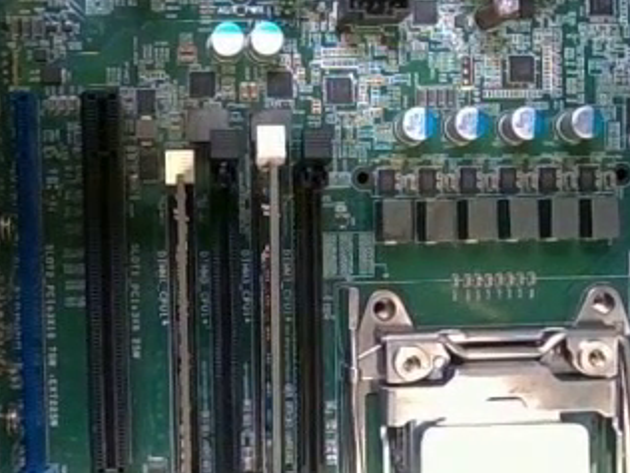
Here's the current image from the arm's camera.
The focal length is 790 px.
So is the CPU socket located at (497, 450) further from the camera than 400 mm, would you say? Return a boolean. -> false
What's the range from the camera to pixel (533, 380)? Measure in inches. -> approx. 7.8 in
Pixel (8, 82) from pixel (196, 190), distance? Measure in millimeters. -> approx. 49 mm
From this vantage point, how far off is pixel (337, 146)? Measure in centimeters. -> approx. 19.6 cm
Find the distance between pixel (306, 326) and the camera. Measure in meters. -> approx. 0.191 m
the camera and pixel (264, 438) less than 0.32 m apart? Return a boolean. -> true
